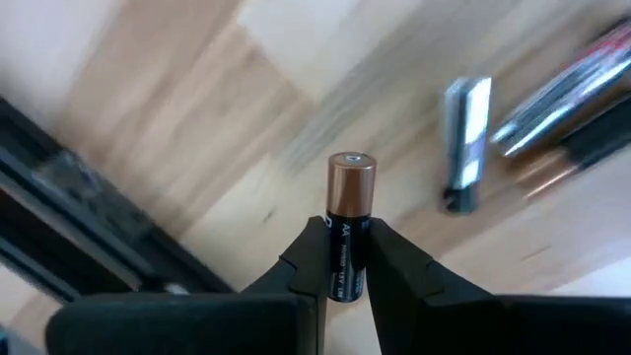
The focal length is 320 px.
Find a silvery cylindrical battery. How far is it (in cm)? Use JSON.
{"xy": [467, 95], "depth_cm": 10.4}
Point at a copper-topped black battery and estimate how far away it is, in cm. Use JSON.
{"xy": [351, 166], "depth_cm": 8.4}
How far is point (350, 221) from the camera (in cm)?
8.9
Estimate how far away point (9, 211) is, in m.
0.148
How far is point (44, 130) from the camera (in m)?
0.148
